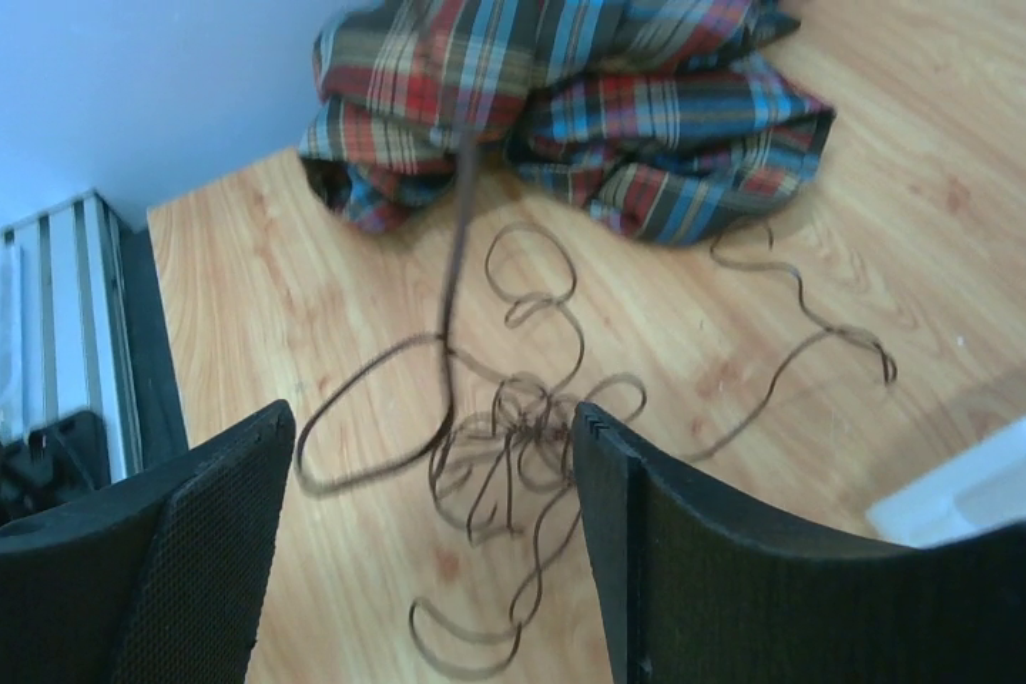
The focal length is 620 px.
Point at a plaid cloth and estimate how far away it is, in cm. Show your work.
Pixel: (639, 113)
Endpoints: (312, 122), (831, 122)
Span in the image = 831 - 312 = 519 px
Real span ≈ 30.3 cm
Distance from the camera = focal length · real span / span in the image = 620 · 30.3 / 519 = 36.2 cm
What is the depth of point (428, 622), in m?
0.286
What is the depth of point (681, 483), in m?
0.094
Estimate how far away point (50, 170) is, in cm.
47.1
